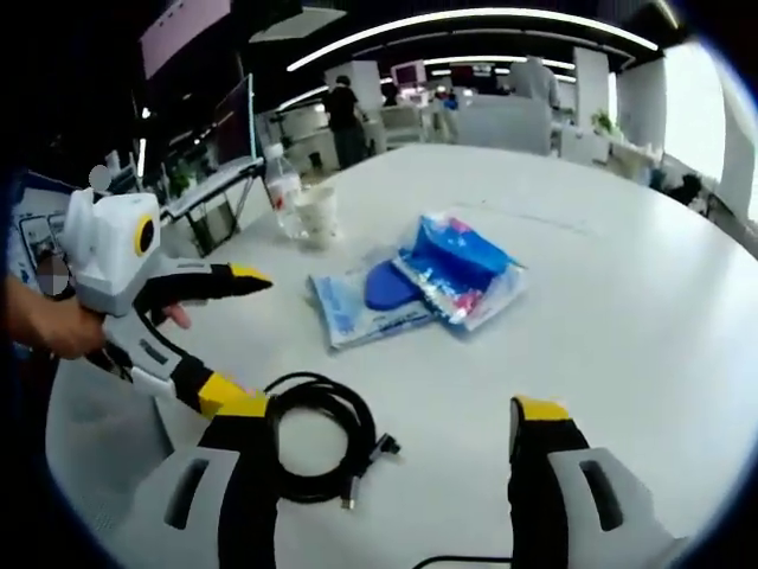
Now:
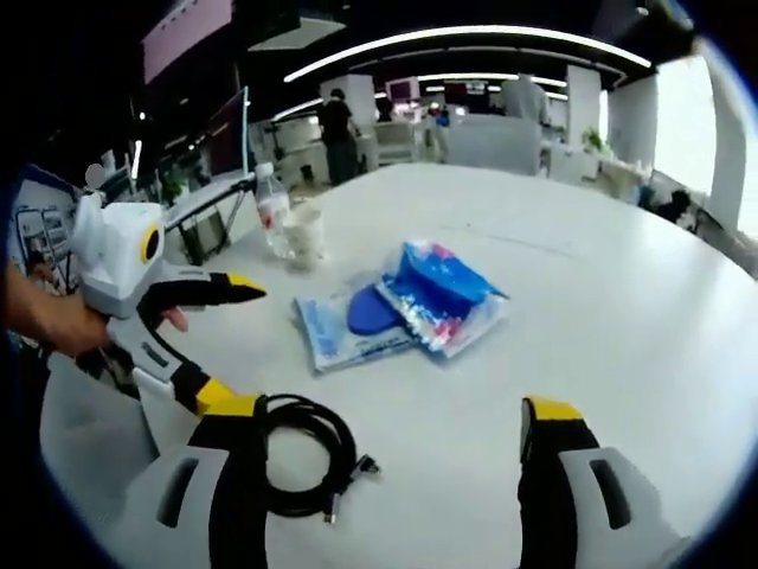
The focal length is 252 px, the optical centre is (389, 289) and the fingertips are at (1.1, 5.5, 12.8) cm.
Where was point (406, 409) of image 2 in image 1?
[427, 385]
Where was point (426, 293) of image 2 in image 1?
[445, 266]
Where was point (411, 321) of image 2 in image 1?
[430, 295]
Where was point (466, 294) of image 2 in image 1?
[486, 264]
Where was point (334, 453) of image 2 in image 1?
[352, 434]
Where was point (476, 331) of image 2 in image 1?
[497, 303]
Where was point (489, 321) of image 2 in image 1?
[510, 294]
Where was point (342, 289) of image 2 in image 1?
[358, 265]
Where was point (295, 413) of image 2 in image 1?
[312, 392]
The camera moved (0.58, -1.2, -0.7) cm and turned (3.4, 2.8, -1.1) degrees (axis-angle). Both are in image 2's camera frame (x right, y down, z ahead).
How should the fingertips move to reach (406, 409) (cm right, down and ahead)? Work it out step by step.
Match in image 1: (427, 385)
Lens distortion: small
With the camera's turn undone = (427, 385) rotated by (-3.4, -2.8, 1.1) degrees = (413, 403)
Parallax in x = 413 - 406 = 7 px, too small to triangulate
Depth ≈ 19.8 cm
Right of the camera ≈ 1.4 cm
Down from the camera ≈ 10.3 cm
From the fingertips = (right, down, depth) - fingertips = (1.4, 10.3, 19.8) - (1.1, 5.5, 12.8) = (0.3, 4.8, 7.0) cm
Between the fingers? no
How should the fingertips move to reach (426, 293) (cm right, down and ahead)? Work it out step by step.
Match in image 1: (445, 266)
Lens distortion: small
With the camera's turn undone = (445, 266) rotated by (-3.4, -2.8, 1.1) degrees = (432, 282)
Parallax in y = 282 - 293 = -11 px
Pixels from centre = 282 - 289 = -7 px
Depth = (focal length × move down - pixels from centre × move ahead) / parallax = (252 × (-1.2) - (-7) × (-0.7)) / (-11) = (-302.4 - 4.9) / (-11) = -307.3 / (-11) = 27.9 cm
Right of the camera = (x - centre x) × depth / focal length = (426 - 389) × 27.9 / 252 = 4.1 cm
Down from the camera = (y - centre y) × depth / focal length = (293 - 289) × 27.9 / 252 = 0.4 cm
From the fingertips = (right, down, depth) - fingertips = (4.1, 0.4, 27.9) - (1.1, 5.5, 12.8) = (3.0, -5.1, 15.1) cm
Between the fingers? no
